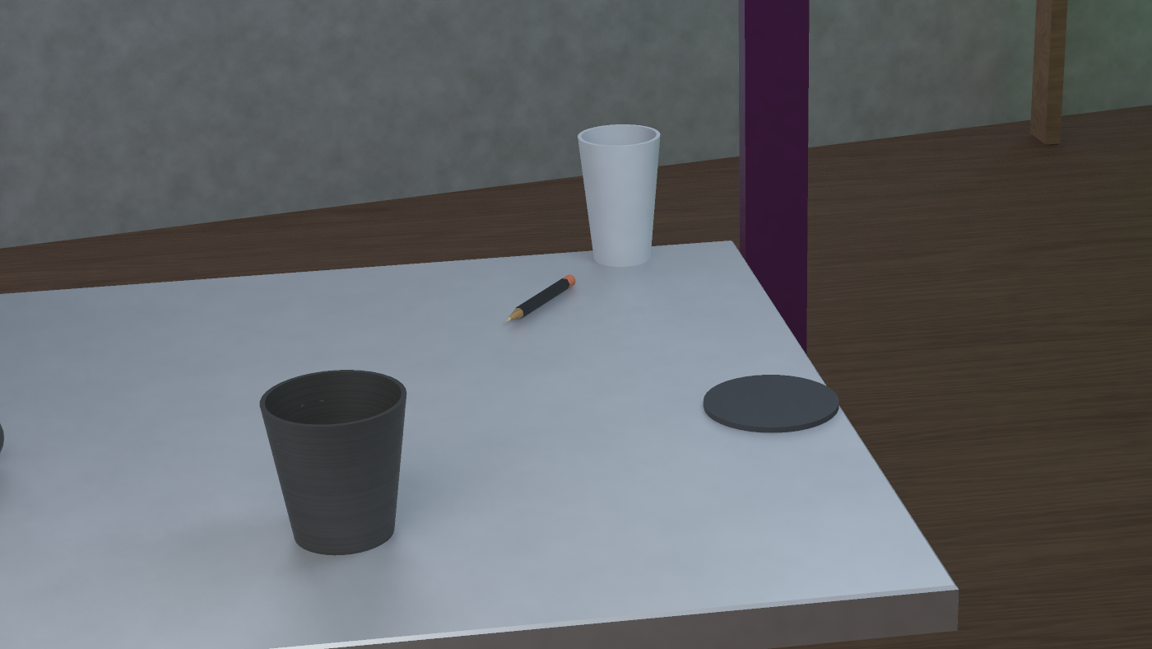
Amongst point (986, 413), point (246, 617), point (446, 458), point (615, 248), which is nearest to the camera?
point (246, 617)

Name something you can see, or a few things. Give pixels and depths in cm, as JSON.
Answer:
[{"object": "coaster", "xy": [771, 403], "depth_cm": 137.0}, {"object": "cup", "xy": [339, 459], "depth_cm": 115.9}]

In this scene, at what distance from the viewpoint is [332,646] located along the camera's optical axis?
1.093 meters

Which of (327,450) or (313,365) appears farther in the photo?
(313,365)

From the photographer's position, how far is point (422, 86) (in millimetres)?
4305

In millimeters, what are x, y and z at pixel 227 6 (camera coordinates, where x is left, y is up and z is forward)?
(708, 646, 4121)

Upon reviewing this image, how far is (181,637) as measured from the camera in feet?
3.624

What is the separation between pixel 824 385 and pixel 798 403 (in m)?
0.037

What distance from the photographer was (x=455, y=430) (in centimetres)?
135.6

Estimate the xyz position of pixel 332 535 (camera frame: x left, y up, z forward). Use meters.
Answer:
(0.142, -0.123, 1.184)

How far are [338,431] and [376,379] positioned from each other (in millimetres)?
76

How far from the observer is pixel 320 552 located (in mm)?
1192

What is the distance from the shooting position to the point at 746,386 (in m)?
1.400

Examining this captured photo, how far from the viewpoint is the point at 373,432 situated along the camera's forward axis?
1160mm

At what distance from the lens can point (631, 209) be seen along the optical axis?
163.5cm

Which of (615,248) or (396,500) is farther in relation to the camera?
(615,248)

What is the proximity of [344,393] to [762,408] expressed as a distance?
0.978ft

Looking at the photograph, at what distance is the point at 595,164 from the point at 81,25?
2660 mm
